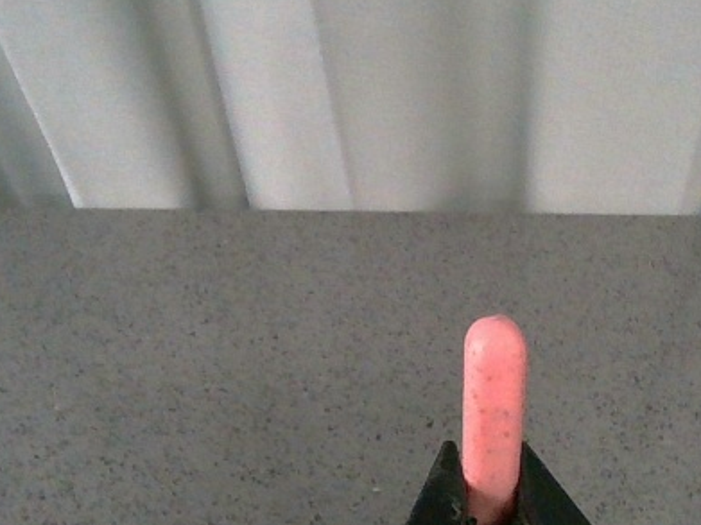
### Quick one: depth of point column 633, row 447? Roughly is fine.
13 in.

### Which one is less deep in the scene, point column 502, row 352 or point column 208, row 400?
Point column 502, row 352.

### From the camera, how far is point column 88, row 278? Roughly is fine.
18 in.

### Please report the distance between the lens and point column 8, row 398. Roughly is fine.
15 in.

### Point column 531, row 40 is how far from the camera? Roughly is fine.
16 in.

